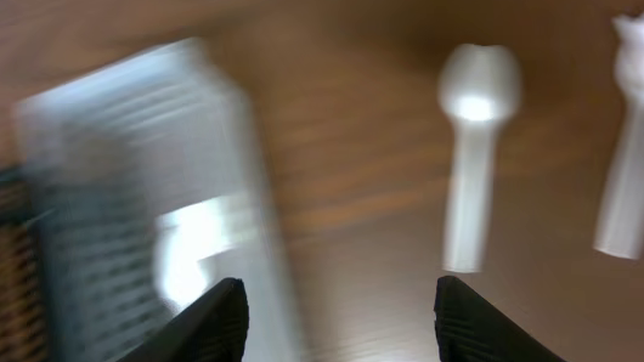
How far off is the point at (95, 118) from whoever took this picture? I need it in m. Approximately 0.320 m.
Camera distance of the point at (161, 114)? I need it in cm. Approximately 34.5 cm.
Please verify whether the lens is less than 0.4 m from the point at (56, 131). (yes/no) Yes.
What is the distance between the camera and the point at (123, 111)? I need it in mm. Approximately 351 mm.
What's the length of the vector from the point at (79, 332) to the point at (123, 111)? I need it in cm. Approximately 18.3 cm.
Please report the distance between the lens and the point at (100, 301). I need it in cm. Approximately 28.6 cm.
